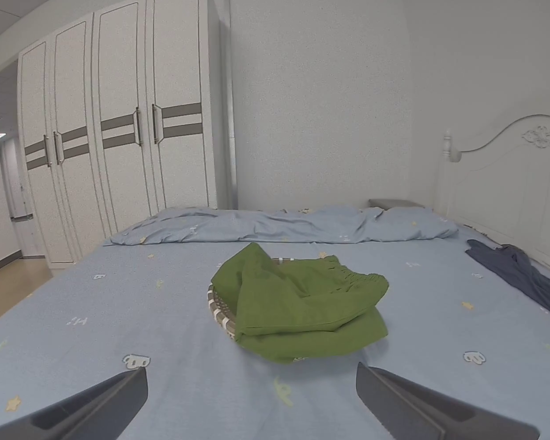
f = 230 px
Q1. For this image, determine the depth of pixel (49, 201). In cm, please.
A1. Around 129.0 cm.

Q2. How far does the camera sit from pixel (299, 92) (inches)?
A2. It's 68.9 in away.

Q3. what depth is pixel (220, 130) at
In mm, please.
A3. Around 1609 mm.

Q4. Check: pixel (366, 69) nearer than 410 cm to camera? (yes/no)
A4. Yes

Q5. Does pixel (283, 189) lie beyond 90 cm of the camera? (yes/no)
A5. Yes

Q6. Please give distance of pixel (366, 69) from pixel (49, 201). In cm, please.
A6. Approximately 273.6 cm.

